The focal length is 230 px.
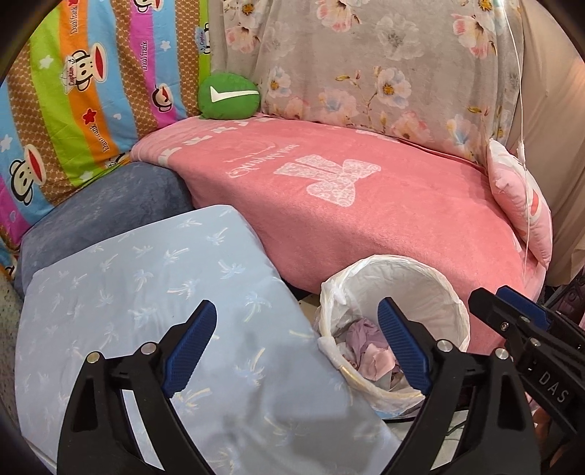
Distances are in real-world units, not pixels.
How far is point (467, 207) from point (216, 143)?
0.834m

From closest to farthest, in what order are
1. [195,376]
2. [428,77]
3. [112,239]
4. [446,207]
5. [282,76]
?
[195,376] < [112,239] < [446,207] < [428,77] < [282,76]

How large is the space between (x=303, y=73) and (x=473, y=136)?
808 millimetres

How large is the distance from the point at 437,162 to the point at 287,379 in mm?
831

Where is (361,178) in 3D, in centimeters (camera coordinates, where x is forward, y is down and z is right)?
(54.4, -15.5, 16.3)

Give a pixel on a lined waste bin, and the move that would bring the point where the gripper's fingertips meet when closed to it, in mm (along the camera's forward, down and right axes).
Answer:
(402, 263), offset (242, 10, 189)

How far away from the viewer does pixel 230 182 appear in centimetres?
53.1

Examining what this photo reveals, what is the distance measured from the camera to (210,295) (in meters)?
0.320

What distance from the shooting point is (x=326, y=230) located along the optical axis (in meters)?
0.441

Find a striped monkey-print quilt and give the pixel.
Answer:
[73,91]

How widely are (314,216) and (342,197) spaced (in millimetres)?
79

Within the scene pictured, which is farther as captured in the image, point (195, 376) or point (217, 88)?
point (217, 88)

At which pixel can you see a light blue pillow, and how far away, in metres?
(146, 311), 0.282 metres

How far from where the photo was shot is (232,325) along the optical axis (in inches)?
11.27

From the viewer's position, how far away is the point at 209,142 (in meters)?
0.734

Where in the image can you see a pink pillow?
(519,205)

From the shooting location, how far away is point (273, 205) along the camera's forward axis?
0.484 metres

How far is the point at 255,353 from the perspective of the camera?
0.839 ft

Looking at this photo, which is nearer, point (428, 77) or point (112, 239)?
point (112, 239)

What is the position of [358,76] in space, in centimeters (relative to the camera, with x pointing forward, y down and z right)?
(74.4, -68.9, 25.7)

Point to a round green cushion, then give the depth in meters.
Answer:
(229, 97), 0.990 meters

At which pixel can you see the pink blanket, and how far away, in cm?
(366, 219), 41.6 cm

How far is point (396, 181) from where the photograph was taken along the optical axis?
0.547 meters
